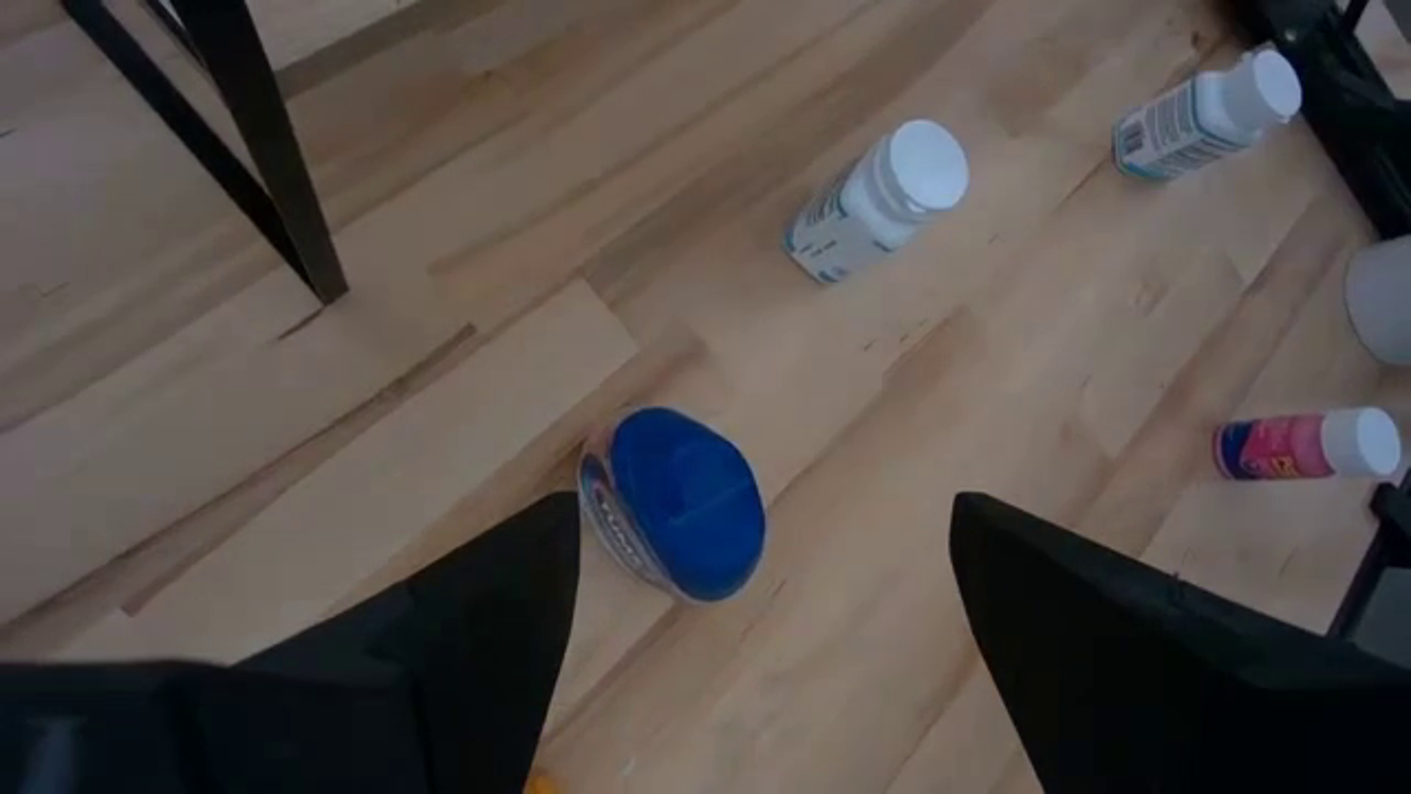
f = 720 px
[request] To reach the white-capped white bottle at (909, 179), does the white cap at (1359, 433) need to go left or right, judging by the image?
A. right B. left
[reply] B. left
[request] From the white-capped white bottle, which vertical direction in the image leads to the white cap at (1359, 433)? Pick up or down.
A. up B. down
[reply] B. down
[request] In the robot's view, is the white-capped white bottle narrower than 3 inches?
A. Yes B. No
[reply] A. Yes
